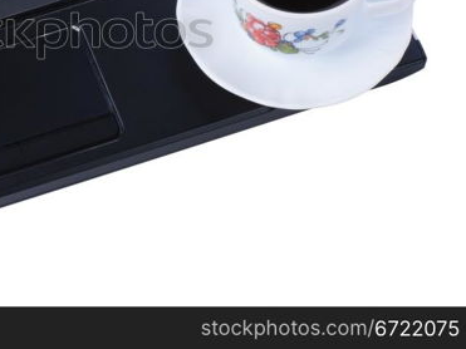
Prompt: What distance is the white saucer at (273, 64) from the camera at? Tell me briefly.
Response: The camera is 967 mm from the white saucer at (273, 64).

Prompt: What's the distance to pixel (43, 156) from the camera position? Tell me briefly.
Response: The depth is 972 mm.

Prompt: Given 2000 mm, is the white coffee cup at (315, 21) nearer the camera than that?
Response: yes

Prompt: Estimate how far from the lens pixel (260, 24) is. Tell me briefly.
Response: 937 mm or so.

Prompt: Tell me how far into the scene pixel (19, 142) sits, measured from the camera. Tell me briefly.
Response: It's 973 mm away.

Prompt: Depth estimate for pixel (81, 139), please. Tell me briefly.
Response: Pixel (81, 139) sits about 974 mm away.

